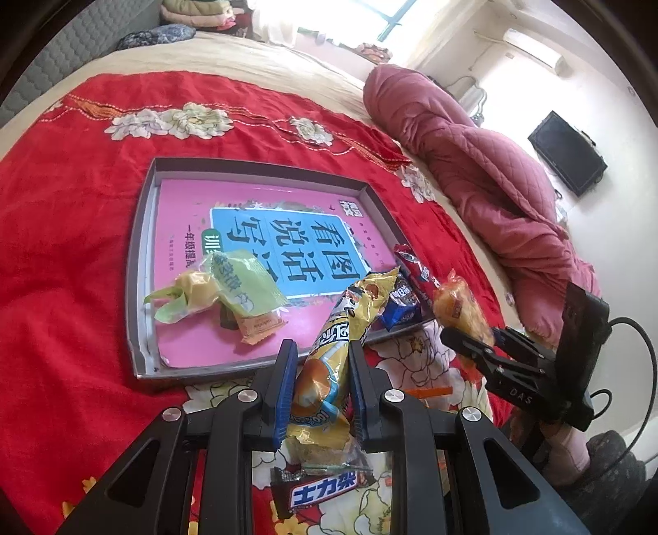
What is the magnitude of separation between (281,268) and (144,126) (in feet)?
1.012

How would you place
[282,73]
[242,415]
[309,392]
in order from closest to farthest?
[242,415] < [309,392] < [282,73]

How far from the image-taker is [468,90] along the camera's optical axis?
7.549ft

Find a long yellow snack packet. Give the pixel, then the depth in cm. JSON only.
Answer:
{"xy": [344, 329], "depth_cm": 11.9}

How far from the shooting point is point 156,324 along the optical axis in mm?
154

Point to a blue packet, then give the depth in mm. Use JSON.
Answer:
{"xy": [401, 305], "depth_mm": 247}

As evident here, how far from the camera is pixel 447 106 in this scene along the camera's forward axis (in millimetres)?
610

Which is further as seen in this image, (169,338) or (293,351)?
(169,338)

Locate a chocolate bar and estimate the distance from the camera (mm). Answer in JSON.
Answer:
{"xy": [325, 488], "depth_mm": 134}

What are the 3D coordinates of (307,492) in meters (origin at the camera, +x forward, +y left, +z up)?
(0.127, 0.011, -0.141)

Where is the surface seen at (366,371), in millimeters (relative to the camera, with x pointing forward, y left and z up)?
(94, -16, -35)

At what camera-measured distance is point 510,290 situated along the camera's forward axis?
1.791ft

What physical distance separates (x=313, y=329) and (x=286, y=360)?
0.117 meters

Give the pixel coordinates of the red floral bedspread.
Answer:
(62, 255)

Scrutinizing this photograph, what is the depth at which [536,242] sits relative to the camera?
0.463 m

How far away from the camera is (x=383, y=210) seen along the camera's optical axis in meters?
0.347

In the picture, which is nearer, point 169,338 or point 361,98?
point 169,338

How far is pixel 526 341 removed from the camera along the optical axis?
8.18 inches

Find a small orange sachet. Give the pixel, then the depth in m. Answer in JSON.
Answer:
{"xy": [259, 325], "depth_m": 0.178}

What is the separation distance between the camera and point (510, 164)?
1.680ft

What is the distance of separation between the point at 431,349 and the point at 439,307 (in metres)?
0.087

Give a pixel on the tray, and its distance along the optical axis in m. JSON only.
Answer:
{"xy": [140, 255], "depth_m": 0.166}

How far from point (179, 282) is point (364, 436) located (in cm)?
15.2
